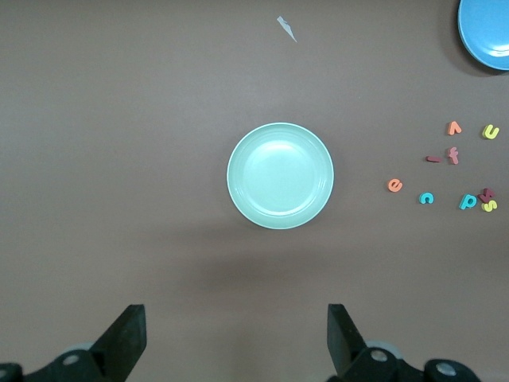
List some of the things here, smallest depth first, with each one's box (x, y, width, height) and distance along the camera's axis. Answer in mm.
1. colorful foam letter: [448, 121, 14, 14], 583 mm
2. colorful foam letter: [482, 124, 17, 15], 586 mm
3. colorful foam letter: [448, 147, 11, 18], 590 mm
4. mint green plate: [227, 123, 107, 106], 590 mm
5. colorful foam letter: [387, 178, 16, 15], 597 mm
6. colorful foam letter: [478, 188, 17, 16], 601 mm
7. colorful foam letter: [419, 192, 15, 13], 603 mm
8. colorful foam letter: [459, 193, 18, 17], 604 mm
9. colorful foam letter: [481, 200, 17, 12], 605 mm

